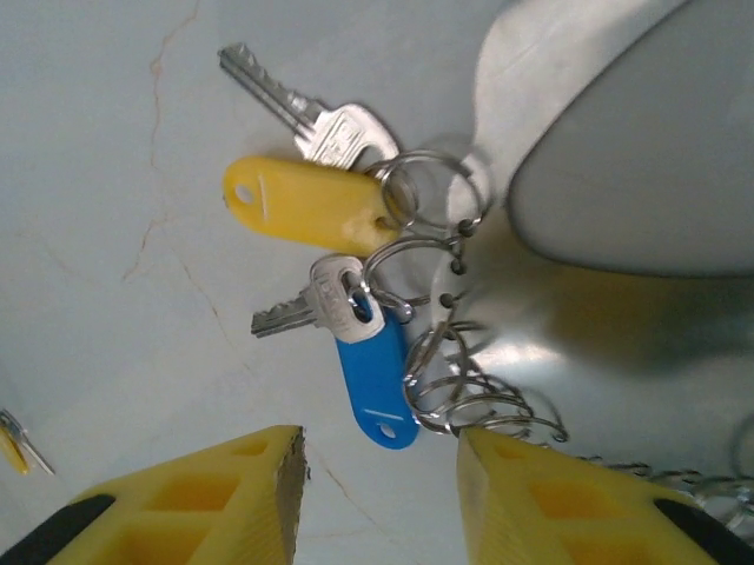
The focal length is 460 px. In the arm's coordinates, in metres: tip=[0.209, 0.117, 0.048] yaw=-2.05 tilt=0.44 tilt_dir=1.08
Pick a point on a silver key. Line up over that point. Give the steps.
Silver key: at (331, 138)
Where the gripper would land: (436, 359)
Error right in the image ≈ -0.029 m
Error up in the image ≈ 0.054 m
Image right, in the arm's axes = (cos(yaw), sin(yaw)) = (cos(-2.05), sin(-2.05)) = (-0.461, -0.887)
Image up, in the arm's axes = (-sin(yaw), cos(yaw)) = (0.887, -0.461)
Move = error right × image right + error up × image up = -0.029 × (-0.461, -0.887) + 0.054 × (0.887, -0.461) = (0.061, 0.001) m
Goal = tip + move = (0.209, 0.117) + (0.061, 0.001) = (0.270, 0.118) m
Distance to move = √(0.061² + 0.001²) = 0.061 m
Lined up before the move (within 0.02 m)? 0.061 ≥ 0.02, so no
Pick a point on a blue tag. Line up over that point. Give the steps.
Blue tag: at (372, 364)
Where the gripper would land: (436, 359)
Error right in the image ≈ -0.016 m
Error up in the image ≈ -0.005 m
Image right, in the arm's axes = (cos(yaw), sin(yaw)) = (cos(-2.05), sin(-2.05)) = (-0.461, -0.887)
Image up, in the arm's axes = (-sin(yaw), cos(yaw)) = (0.887, -0.461)
Move = error right × image right + error up × image up = -0.016 × (-0.461, -0.887) + (-0.005) × (0.887, -0.461) = (0.003, 0.016) m
Goal = tip + move = (0.209, 0.117) + (0.003, 0.016) = (0.212, 0.133) m
Distance to move = √(0.003² + 0.016²) = 0.016 m
Lined up before the move (within 0.02 m)? 0.016 < 0.02, so yes
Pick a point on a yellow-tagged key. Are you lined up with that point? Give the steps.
Yellow-tagged key: at (304, 203)
Where the gripper would land: (436, 359)
Error right in the image ≈ -0.034 m
Error up in the image ≈ 0.039 m
Image right, in the arm's axes = (cos(yaw), sin(yaw)) = (cos(-2.05), sin(-2.05)) = (-0.461, -0.887)
Image up, in the arm's axes = (-sin(yaw), cos(yaw)) = (0.887, -0.461)
Move = error right × image right + error up × image up = -0.034 × (-0.461, -0.887) + 0.039 × (0.887, -0.461) = (0.050, 0.012) m
Goal = tip + move = (0.209, 0.117) + (0.050, 0.012) = (0.259, 0.129) m
Distance to move = √(0.050² + 0.012²) = 0.051 m
Lined up (within 0.02 m)? 0.051 ≥ 0.02, so no
